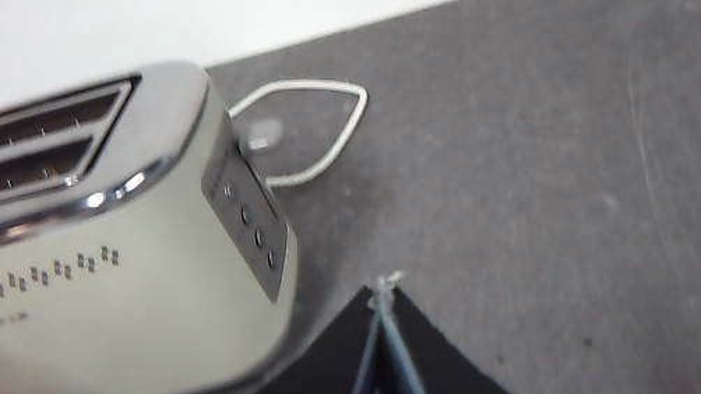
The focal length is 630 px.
- The toaster: how far in front of the fingers, along the direction the hand points in cm? Number only.
= 17.4
- Relative to my gripper, is the toaster on the left or the right?
= left
